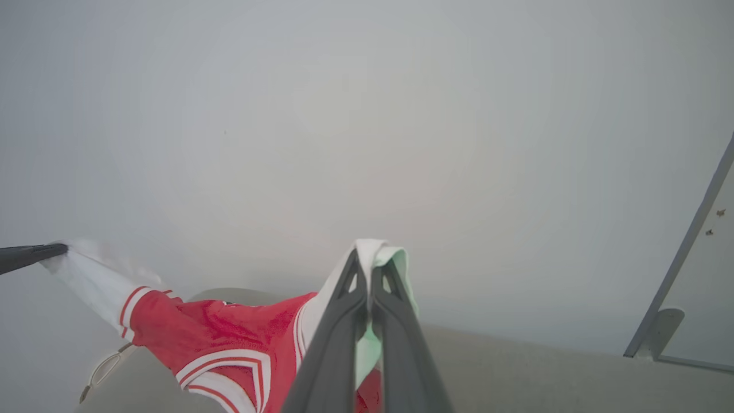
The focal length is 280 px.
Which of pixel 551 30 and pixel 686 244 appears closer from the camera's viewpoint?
pixel 551 30

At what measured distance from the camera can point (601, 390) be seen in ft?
1.159

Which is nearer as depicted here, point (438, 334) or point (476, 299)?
point (438, 334)

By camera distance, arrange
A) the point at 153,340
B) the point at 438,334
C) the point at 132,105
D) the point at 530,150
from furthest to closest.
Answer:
the point at 132,105
the point at 438,334
the point at 530,150
the point at 153,340

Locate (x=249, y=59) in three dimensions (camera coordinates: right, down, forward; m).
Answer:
(-0.184, -0.233, 0.445)

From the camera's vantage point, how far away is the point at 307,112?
1.522ft

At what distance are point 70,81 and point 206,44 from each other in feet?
1.262

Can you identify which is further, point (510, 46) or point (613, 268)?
point (613, 268)

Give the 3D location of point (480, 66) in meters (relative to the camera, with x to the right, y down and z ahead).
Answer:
(0.142, -0.174, 0.351)

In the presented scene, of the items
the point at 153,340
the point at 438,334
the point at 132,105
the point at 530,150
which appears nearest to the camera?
the point at 153,340

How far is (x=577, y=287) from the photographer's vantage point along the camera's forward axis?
486mm

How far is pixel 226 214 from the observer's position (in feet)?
2.087

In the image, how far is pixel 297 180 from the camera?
549 millimetres

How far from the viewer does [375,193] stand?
20.07 inches

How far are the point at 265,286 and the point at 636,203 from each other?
2.359 ft

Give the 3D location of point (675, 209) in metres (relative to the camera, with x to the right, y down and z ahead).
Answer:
(0.413, 0.004, 0.362)

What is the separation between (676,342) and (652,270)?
1.019 ft

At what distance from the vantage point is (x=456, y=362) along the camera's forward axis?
41.5 cm

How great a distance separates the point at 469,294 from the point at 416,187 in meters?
0.264

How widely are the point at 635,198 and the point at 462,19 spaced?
329mm

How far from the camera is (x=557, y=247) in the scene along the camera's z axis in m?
0.455

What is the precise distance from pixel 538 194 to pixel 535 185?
1.6 cm

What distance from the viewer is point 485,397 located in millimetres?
365
